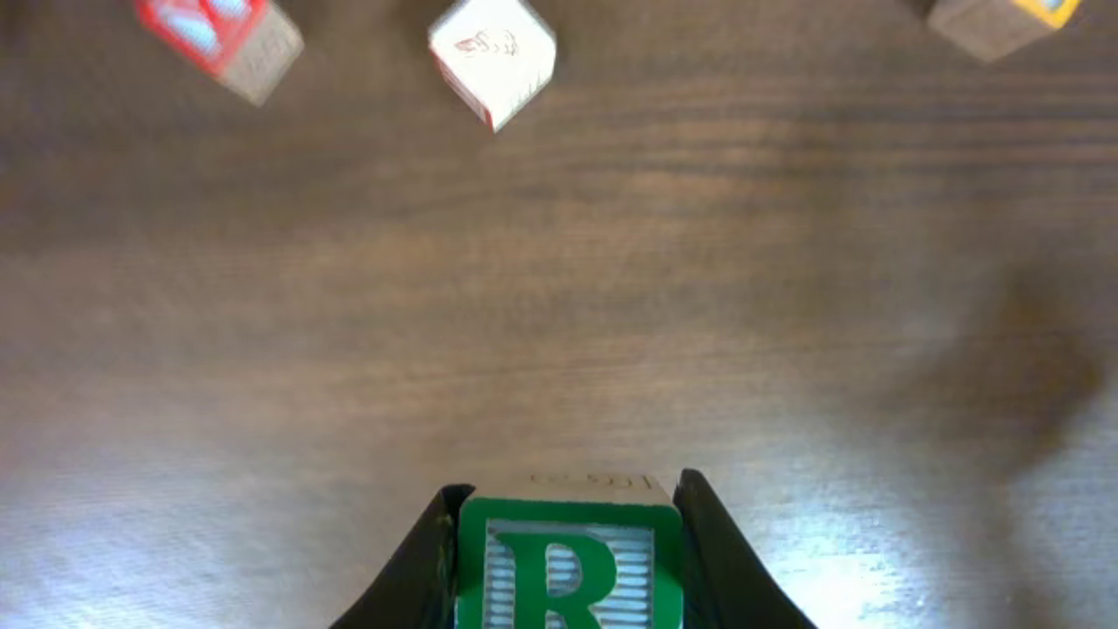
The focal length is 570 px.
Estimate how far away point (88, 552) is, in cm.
21.4
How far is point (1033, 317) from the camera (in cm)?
23.2
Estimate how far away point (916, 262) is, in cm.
22.7
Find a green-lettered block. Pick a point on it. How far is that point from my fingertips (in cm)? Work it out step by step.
Where the fingertips would meet: pixel (553, 516), depth: about 9.5 cm
Green-lettered block: pixel (572, 535), depth: about 7.5 cm
Forward = object depth - fingertip depth = 7.5 - 9.5 = -2.0 cm
Right of the fingertips: about 0.3 cm
Down from the fingertips: about -0.5 cm
Total distance = sqrt(forward^2 + right^2 + down^2) = sqrt((-2.0)^2 + 0.3^2 + (-0.5)^2) = 2.1 cm
